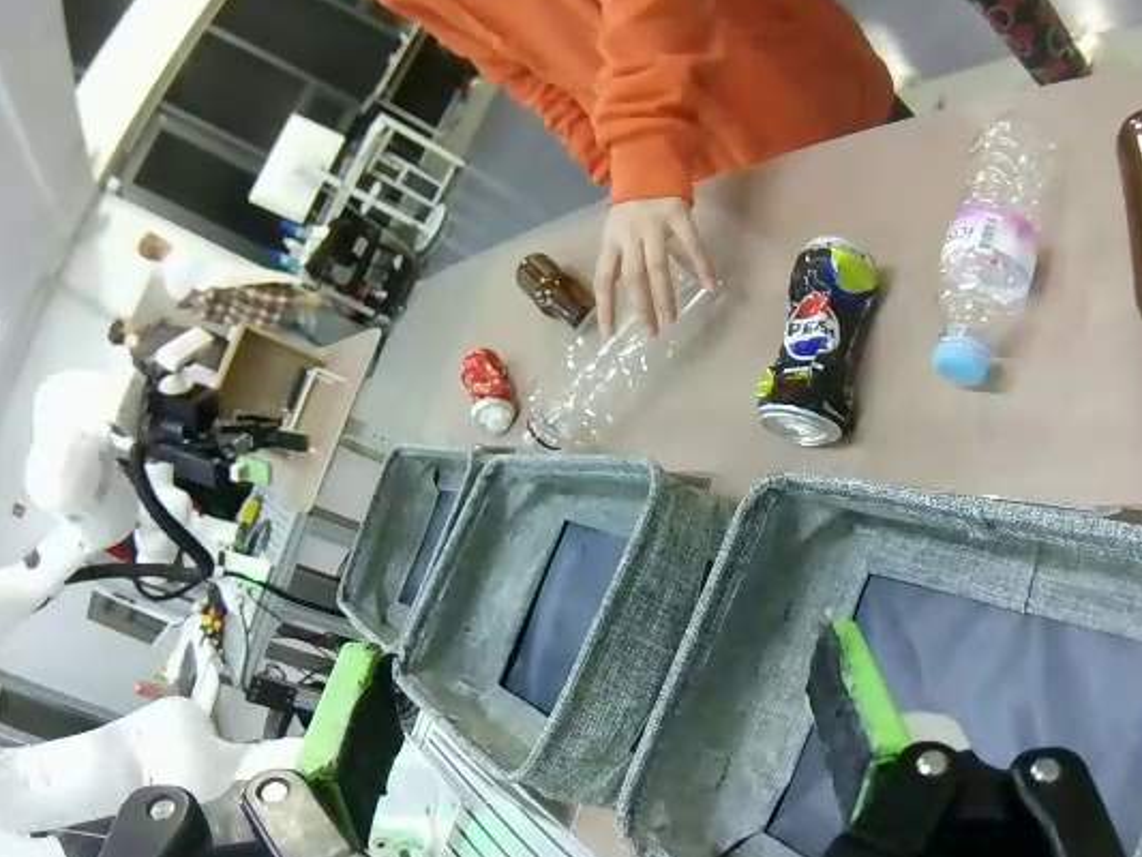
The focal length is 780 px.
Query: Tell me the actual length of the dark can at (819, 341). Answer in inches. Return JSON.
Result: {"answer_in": 5.4}
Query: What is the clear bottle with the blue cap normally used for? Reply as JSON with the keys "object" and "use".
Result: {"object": "clear bottle with blue cap", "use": "holding drinks"}
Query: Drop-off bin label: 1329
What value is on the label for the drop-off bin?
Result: The drop-off bin's label is 1329.
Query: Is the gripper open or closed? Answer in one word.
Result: Open
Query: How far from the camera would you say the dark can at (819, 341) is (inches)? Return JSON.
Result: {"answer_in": 18.3}
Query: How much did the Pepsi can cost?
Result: The photo can't show that.
